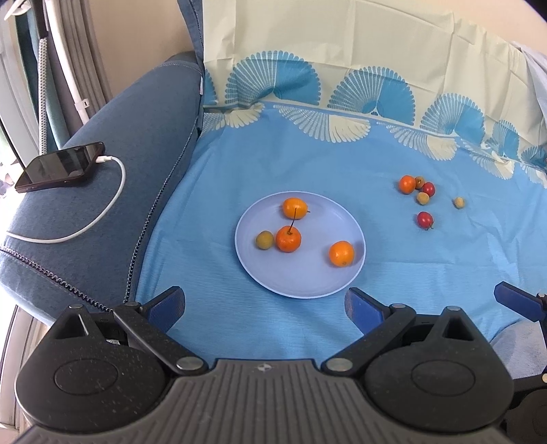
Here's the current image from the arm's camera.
**With left and right reversed by mistake, which of the cherry tomato located at x=428, y=188 or the phone located at x=67, y=167 would be picked as 'the one on the left'?**
the cherry tomato

**Which side of the frame should the arm head for if it wants to touch the cherry tomato located at x=428, y=188: left or right?**
right

**If they were exactly equal in size, which would fill less of the frame: the phone located at x=67, y=167 or the cherry tomato located at x=428, y=188?**
the cherry tomato

**Starting at the camera, which would the arm touch after the shorter straight move, the cherry tomato located at x=428, y=188 or the phone located at x=67, y=167?**
the phone

**In which direction, left or right, would the phone located at x=67, y=167 travel across the frame if it were taken away from the middle?**
left

